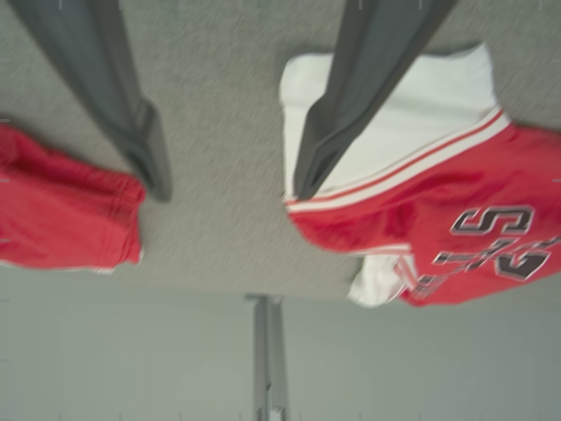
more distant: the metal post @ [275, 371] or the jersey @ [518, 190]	the metal post
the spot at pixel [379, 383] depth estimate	67.9cm
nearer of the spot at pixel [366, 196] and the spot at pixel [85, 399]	the spot at pixel [366, 196]
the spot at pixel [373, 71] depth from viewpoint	6.7cm
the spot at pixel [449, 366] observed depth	73.8cm
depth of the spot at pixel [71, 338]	60.7cm
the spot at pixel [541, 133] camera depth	22.5cm
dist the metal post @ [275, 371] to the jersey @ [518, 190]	57.1cm
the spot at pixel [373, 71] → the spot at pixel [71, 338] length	77.7cm
